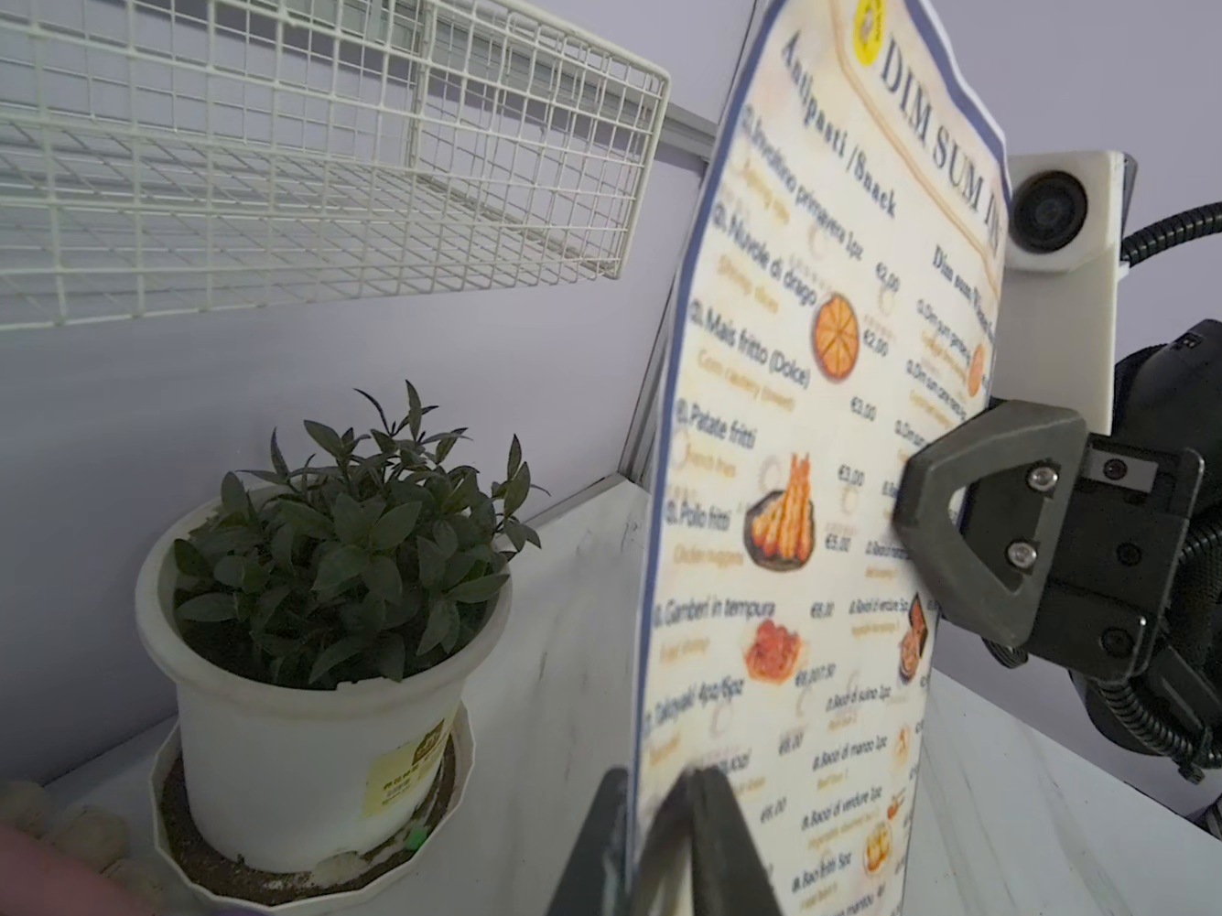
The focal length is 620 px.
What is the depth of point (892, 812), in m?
0.163
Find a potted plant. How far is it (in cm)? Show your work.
Location: (380, 588)
Edges: (157, 545), (461, 686)
Size in the image = sqrt((461 - 157)**2 + (686 - 545)**2) = 335 px
Physical size ~ 15.5 cm
Depth = focal length * physical size / size in the image = 620 * 15.5 / 335 = 28.7 cm
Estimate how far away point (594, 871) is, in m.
0.072
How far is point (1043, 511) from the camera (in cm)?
17.3
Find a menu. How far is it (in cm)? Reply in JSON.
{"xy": [838, 298], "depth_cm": 10.9}
